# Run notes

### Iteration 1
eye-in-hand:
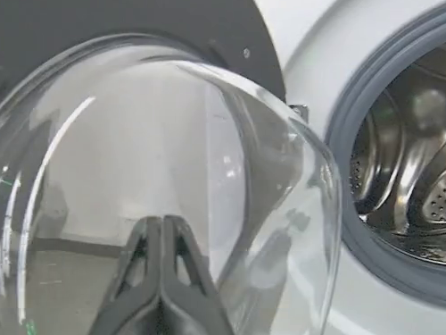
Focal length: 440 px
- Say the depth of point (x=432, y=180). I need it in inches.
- ~32.5 in.
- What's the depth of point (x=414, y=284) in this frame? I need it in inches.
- ~20.6 in.
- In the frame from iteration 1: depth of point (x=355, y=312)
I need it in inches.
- ~21.4 in.
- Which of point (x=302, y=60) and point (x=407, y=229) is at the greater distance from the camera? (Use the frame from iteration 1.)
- Point (x=407, y=229).

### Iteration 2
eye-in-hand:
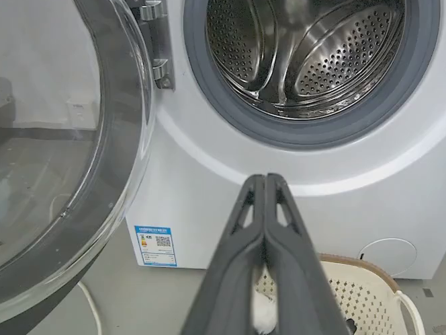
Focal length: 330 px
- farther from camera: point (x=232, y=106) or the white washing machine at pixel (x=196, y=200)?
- The white washing machine at pixel (x=196, y=200).
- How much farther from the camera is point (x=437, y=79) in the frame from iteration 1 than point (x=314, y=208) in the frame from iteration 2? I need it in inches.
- 8.8 in.
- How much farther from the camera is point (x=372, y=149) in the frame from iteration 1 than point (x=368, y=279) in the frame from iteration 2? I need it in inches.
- 12.4 in.
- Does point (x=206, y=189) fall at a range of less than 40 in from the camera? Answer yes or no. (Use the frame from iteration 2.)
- Yes.
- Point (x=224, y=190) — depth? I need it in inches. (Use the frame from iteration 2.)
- ~22.0 in.
